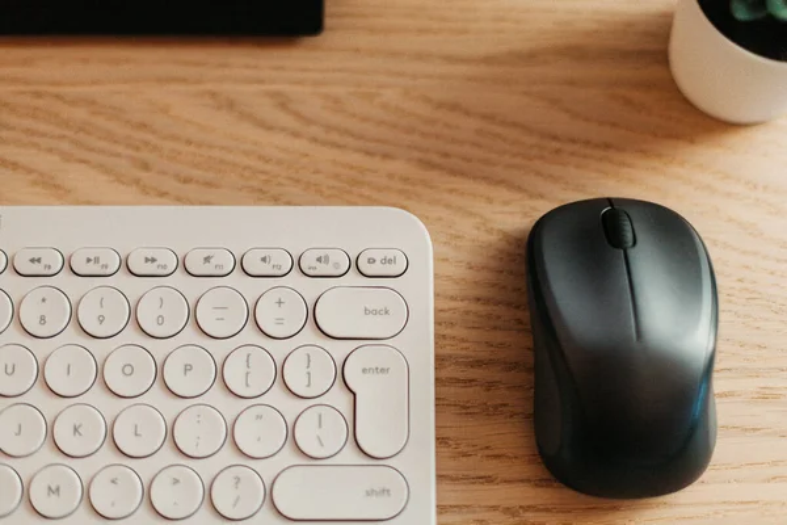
The longest measurement of the back key at pixel column 361, row 313 is around 3cm.
Tip to tip, the black mouse at pixel column 622, row 348 measures about 9cm.
To grasp the black mouse at pixel column 622, row 348, the gripper must open about 5cm.
The direct distance between the enter key at pixel column 379, row 399 and the black mouse at pixel column 622, row 348 works out to 7cm.
From one end to the other, the enter key at pixel column 379, row 399 is roughly 3cm.
